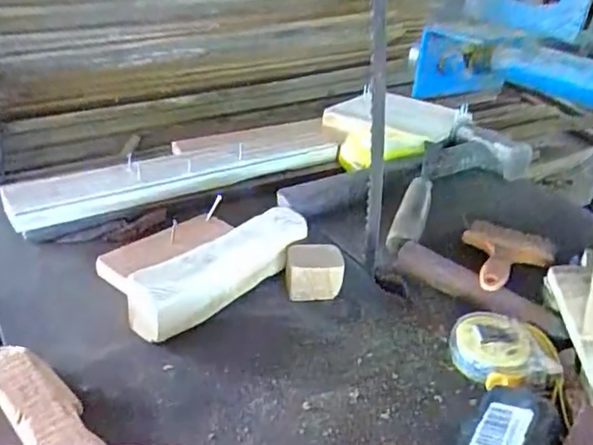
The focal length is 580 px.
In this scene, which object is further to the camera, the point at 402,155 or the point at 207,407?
the point at 402,155

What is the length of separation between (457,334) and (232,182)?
1.068 ft

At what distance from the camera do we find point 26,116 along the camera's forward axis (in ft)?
5.047

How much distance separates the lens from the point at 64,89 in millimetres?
1504

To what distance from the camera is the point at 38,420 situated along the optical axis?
1.210 ft

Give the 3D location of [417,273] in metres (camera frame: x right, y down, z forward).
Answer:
(0.114, 0.049, 0.548)

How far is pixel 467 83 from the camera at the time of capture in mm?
435

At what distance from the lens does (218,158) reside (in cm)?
66.9

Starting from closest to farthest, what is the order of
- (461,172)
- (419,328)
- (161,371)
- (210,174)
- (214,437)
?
(214,437), (161,371), (419,328), (210,174), (461,172)

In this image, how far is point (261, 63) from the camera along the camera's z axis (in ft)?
5.261

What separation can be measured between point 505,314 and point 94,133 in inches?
52.99

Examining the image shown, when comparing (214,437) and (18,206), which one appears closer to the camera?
(214,437)

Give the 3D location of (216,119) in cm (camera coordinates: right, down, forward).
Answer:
(-23.7, -30.8, 172.1)

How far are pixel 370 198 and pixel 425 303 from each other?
109 mm

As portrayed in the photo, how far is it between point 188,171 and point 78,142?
104.7 centimetres

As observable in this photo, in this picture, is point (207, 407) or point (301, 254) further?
point (301, 254)

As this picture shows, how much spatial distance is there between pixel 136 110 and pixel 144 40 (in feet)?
0.640

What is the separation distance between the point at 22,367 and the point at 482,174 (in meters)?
0.576

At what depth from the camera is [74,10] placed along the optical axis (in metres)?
1.454

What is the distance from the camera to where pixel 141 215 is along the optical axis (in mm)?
613

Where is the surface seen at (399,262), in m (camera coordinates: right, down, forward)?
(0.099, 0.039, 0.556)

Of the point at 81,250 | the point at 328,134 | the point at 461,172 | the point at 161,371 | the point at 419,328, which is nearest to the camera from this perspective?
the point at 161,371

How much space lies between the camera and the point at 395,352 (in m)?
0.474
